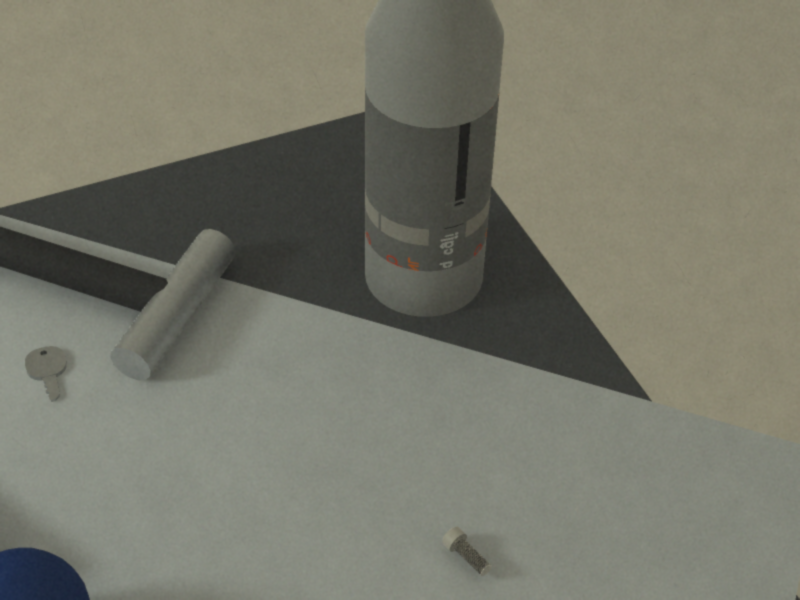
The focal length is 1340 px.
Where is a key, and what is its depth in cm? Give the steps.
Pixel: (46, 368)
Opposite edges: (39, 379), (64, 357)
Span in the image = sqrt((64 - 39)**2 + (379 - 357)**2) = 33 px
True span ~ 2.0 cm
Distance from the camera = focal length * true span / span in the image = 1340 * 2.0 / 33 = 81.2 cm
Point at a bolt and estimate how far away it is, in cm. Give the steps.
Pixel: (465, 550)
Opposite edges: (447, 532), (487, 572)
Span in the image = sqrt((487 - 447)**2 + (572 - 532)**2) = 57 px
True span ~ 3.0 cm
Distance from the camera = focal length * true span / span in the image = 1340 * 3.0 / 57 = 70.5 cm
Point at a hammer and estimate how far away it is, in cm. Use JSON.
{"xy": [128, 289], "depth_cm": 81.6}
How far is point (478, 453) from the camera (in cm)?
76.1
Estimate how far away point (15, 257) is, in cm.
83.6
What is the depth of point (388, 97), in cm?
72.5
